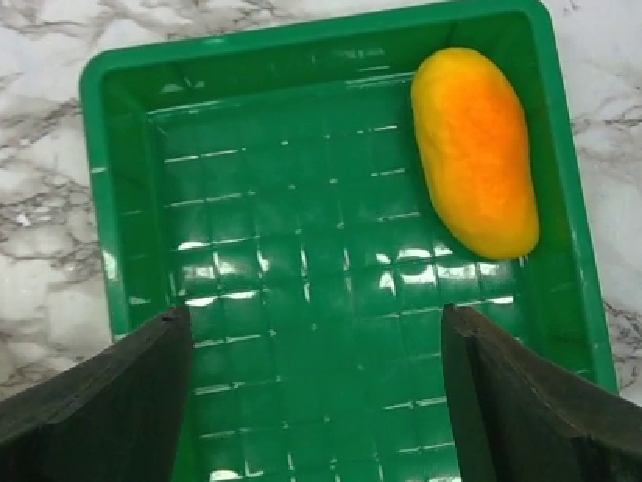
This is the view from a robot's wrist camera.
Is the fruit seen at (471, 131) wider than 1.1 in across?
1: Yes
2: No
1
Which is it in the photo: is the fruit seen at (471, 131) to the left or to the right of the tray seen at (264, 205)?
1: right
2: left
1
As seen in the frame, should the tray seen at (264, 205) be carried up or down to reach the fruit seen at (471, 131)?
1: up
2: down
1
